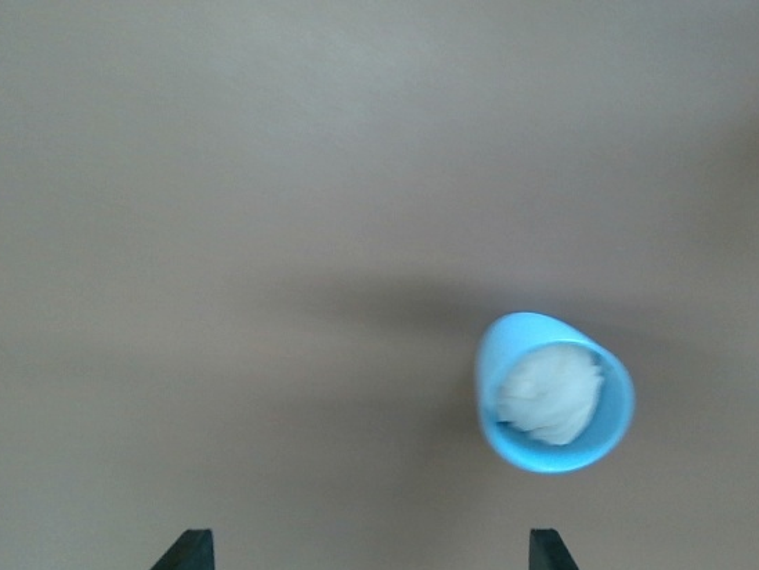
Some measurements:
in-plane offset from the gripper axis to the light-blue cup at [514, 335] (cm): right 7.6; up 4.9
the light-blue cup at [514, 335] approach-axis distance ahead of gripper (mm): 167
